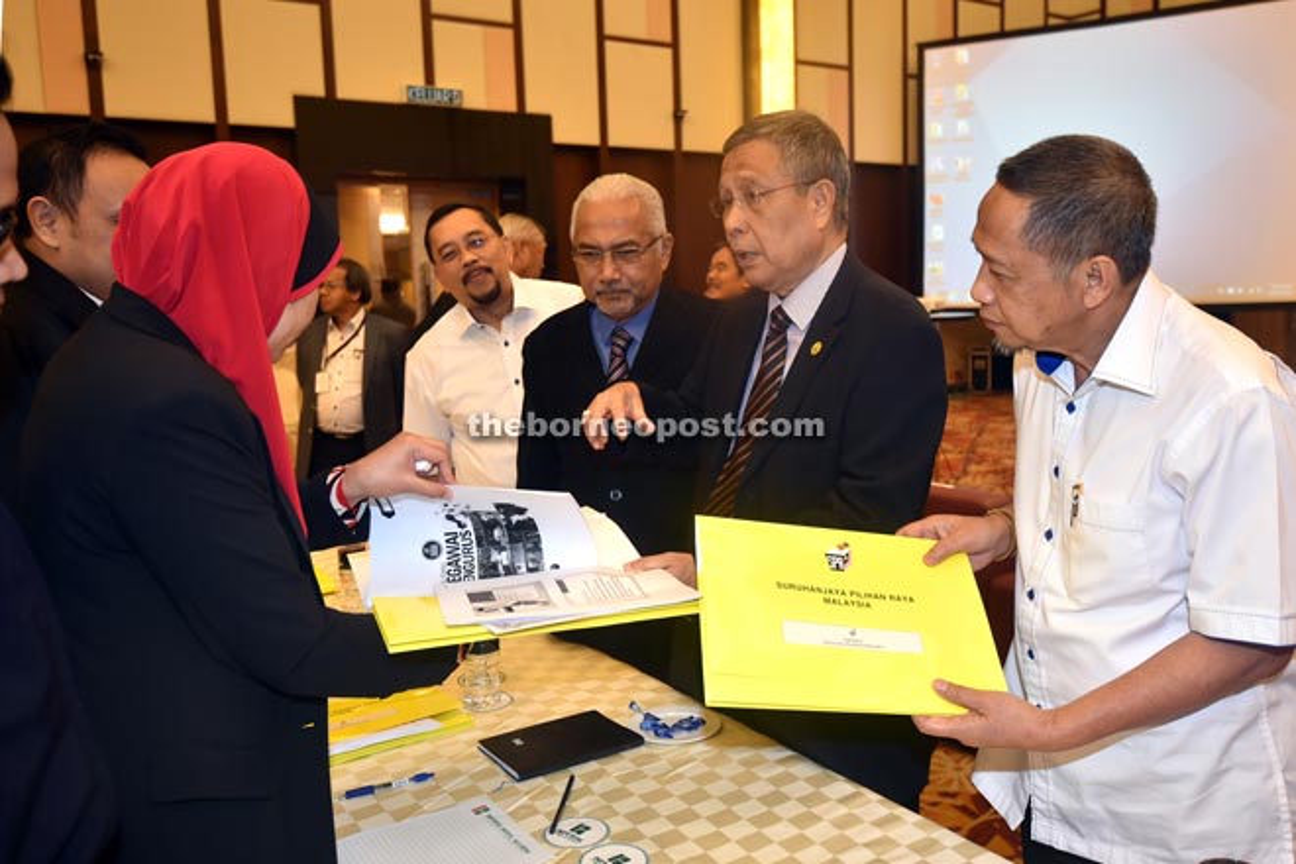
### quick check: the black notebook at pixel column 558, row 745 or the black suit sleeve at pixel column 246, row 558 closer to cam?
It's the black suit sleeve.

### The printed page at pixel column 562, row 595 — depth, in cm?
146.3 centimeters.

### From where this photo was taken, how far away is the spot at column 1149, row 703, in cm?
Close to 142.8 centimeters.

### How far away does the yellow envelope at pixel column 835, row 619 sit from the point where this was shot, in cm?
145.4 centimeters or so.

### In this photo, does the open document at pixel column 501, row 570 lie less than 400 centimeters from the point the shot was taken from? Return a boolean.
true

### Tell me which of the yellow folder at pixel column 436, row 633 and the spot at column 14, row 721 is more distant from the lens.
Farther: the yellow folder at pixel column 436, row 633

